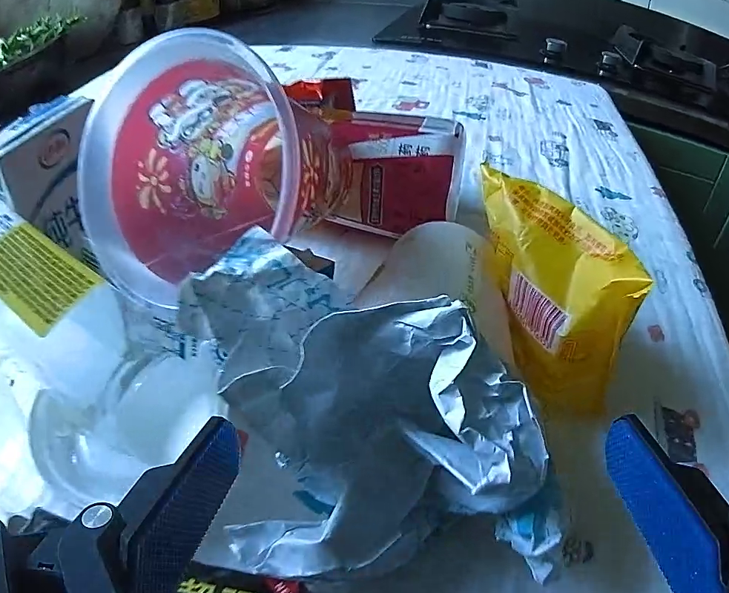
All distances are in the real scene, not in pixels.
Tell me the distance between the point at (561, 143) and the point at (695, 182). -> 456 mm
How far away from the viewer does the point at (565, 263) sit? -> 151 mm
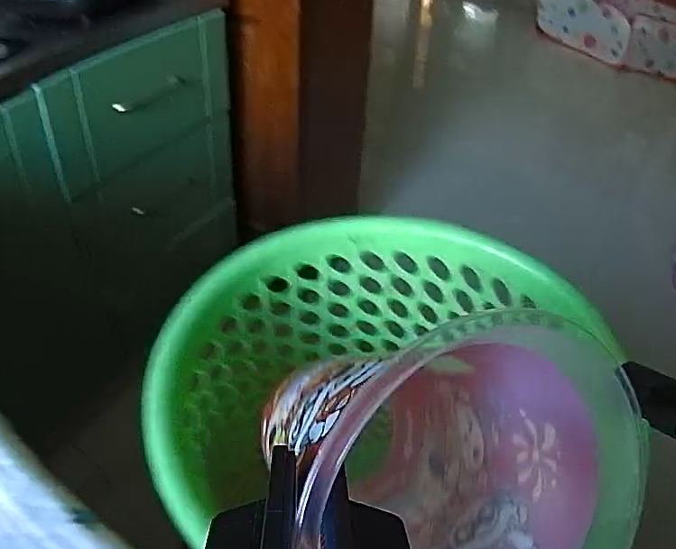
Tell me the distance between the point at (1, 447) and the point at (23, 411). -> 797 mm
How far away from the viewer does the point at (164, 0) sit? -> 837 mm
